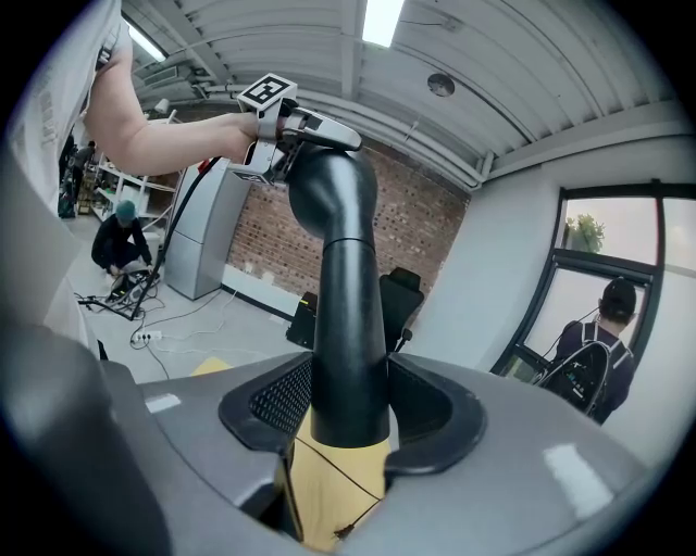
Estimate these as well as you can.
**Question:** Given the point at (418, 253) and the point at (451, 160), return the one closer to the camera.
**Answer:** Of the two, the point at (418, 253) and the point at (451, 160), the one nearest the camera is the point at (451, 160).

**Question:** In this picture, how far from the camera is the point at (394, 162)?
**Answer:** The point at (394, 162) sits 1.7 m from the camera.

**Question:** Report the point-to-point distance between the point at (310, 241) and the point at (280, 282).
**Answer:** Taking depth into account, the point at (310, 241) and the point at (280, 282) are 0.7 m apart.

